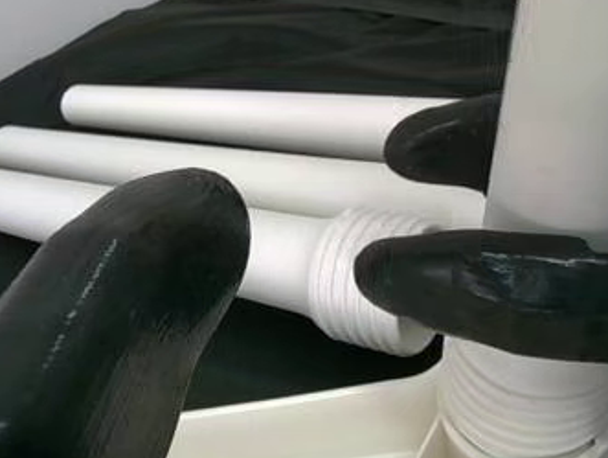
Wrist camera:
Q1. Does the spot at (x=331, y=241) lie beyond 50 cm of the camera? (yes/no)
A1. No.

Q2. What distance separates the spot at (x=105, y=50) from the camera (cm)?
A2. 57.5 cm.

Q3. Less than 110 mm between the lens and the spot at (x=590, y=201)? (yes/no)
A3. No.

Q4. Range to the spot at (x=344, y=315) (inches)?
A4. 10.8 in.

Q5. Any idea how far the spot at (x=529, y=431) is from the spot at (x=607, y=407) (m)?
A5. 0.023 m.

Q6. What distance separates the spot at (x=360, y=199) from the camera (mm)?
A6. 299 mm.

